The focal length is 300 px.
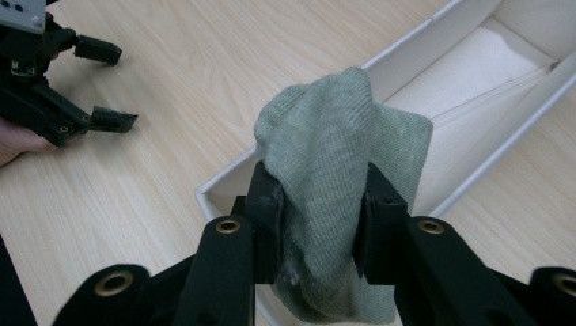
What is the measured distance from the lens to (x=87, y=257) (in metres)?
0.260

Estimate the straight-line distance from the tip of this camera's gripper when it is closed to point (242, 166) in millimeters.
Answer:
84

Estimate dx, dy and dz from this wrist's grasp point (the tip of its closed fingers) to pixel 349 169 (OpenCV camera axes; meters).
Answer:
(0.008, -0.005, -0.033)

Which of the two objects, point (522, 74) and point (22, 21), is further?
point (522, 74)

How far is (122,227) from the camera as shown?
0.269 m

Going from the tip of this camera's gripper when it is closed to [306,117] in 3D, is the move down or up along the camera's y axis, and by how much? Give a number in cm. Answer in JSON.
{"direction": "up", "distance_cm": 2.1}

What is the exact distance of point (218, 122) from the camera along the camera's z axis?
0.313m

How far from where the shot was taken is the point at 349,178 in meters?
0.079

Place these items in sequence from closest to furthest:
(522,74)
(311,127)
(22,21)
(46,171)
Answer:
1. (311,127)
2. (22,21)
3. (46,171)
4. (522,74)

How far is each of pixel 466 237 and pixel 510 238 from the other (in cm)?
4.0

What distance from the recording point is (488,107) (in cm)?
30.5

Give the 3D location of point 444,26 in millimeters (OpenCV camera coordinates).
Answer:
(141, -122, 262)

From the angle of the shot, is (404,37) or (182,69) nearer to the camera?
(404,37)

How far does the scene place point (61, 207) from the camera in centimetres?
27.7

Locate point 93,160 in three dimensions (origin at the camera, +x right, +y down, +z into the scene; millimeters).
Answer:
(-196, -2, 295)

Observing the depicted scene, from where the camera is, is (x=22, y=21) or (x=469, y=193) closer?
(x=22, y=21)

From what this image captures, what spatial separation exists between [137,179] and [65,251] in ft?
0.280

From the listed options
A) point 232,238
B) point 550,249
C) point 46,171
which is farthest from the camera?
point 46,171

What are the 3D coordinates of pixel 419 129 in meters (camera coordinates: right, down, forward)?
(0.050, -0.013, 0.112)

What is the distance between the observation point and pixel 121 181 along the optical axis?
0.287 metres

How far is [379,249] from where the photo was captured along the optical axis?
0.258 feet

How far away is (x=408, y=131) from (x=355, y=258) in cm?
5.4

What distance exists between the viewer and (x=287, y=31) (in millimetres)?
359

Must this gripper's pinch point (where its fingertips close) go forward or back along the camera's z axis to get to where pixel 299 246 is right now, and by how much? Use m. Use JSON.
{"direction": "back", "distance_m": 0.024}

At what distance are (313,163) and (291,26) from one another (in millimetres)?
326

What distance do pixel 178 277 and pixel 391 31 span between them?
1.243 ft

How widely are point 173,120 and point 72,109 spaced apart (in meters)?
0.088
